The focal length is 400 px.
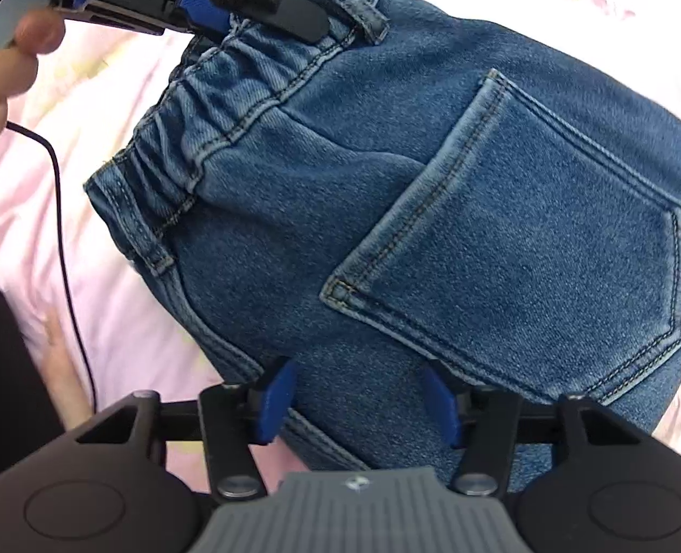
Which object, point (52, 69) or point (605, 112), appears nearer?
point (605, 112)

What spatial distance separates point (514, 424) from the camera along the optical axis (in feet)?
0.247

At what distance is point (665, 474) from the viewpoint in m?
0.046

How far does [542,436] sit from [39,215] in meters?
0.454

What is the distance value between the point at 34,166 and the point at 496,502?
0.528 metres

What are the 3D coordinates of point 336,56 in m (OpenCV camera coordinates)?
(-0.003, -0.113, 0.185)

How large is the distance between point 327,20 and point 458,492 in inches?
8.24

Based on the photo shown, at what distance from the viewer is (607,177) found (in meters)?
0.158

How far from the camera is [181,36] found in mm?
396

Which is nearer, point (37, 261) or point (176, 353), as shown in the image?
point (176, 353)

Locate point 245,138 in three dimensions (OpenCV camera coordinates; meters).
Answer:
(-0.046, -0.066, 0.181)

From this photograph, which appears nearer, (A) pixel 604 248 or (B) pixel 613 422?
(B) pixel 613 422

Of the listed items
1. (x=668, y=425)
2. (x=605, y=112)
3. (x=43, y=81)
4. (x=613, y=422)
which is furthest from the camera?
(x=43, y=81)

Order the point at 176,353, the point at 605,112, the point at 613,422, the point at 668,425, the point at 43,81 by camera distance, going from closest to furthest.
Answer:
1. the point at 613,422
2. the point at 668,425
3. the point at 605,112
4. the point at 176,353
5. the point at 43,81

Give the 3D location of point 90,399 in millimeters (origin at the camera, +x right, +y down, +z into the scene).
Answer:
(-168, 83, 223)

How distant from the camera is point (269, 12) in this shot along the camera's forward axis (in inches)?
5.88

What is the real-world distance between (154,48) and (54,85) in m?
0.171

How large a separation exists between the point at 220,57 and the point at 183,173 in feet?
0.213

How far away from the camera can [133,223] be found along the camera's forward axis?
7.51 inches

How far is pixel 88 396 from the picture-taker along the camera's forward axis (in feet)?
0.738

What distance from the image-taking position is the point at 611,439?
0.216ft

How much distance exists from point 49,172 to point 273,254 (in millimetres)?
363

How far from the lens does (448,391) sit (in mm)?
98
